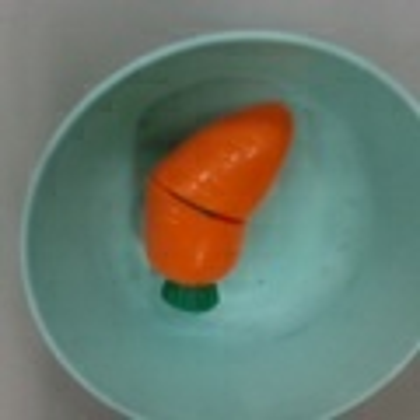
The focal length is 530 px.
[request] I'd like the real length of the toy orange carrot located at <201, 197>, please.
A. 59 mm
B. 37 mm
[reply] A. 59 mm
